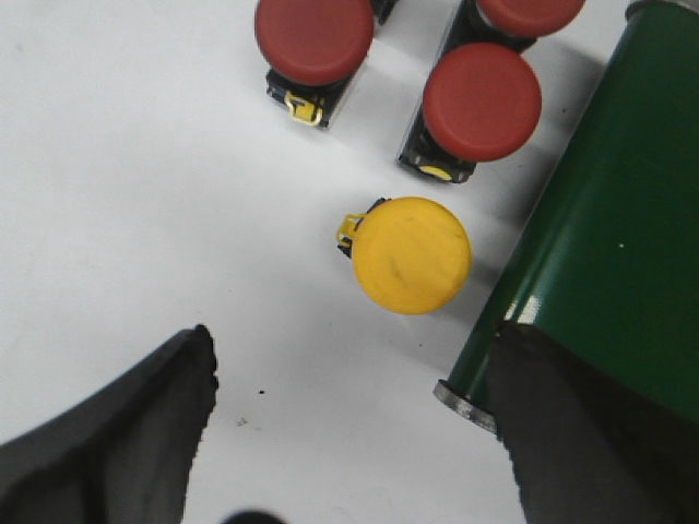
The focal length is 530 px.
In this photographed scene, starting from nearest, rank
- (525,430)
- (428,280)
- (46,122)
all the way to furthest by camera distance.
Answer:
1. (525,430)
2. (428,280)
3. (46,122)

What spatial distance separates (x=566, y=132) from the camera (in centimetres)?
24.9

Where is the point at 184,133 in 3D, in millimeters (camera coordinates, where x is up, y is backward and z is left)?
(47, -242, 75)

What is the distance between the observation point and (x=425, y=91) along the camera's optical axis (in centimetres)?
17.4

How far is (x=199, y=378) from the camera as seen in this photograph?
113mm

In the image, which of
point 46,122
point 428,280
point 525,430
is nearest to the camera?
point 525,430

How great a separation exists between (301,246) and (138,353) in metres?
0.087

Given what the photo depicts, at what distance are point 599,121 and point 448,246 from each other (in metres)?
0.069

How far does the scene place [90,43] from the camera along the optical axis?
241 mm

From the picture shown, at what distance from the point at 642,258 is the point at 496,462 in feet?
0.401

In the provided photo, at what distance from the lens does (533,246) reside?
18.2cm

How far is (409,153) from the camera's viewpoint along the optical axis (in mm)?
214

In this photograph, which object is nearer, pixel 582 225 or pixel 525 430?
pixel 525 430

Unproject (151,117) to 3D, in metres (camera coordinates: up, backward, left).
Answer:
(0.054, -0.242, 0.089)

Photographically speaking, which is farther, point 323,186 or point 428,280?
point 323,186

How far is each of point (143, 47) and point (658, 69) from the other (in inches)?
8.15

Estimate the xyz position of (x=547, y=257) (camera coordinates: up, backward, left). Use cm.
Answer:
(-0.6, -17.9, -6.6)

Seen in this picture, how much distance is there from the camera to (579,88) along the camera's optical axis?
24.9cm

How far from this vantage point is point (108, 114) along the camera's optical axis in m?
0.241

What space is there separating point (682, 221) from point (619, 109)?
0.042 metres

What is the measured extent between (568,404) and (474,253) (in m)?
0.164

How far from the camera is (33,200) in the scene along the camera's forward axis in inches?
9.43
